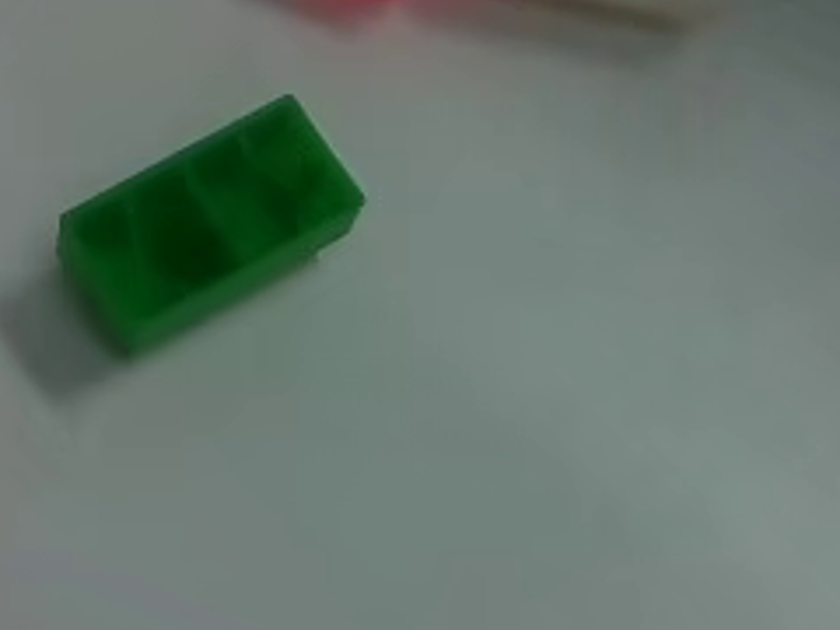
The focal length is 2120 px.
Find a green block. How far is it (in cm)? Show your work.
Pixel: (253, 197)
Opposite edges: (82, 296), (333, 157)
Apparent size = √((333 - 82)² + (296 - 157)²) = 287 px
True size ≈ 3.3 cm
Depth = focal length · true size / apparent size = 2120 · 3.3 / 287 = 24.4 cm
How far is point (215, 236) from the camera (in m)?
0.240
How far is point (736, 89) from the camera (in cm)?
26.9
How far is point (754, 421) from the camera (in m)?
0.255
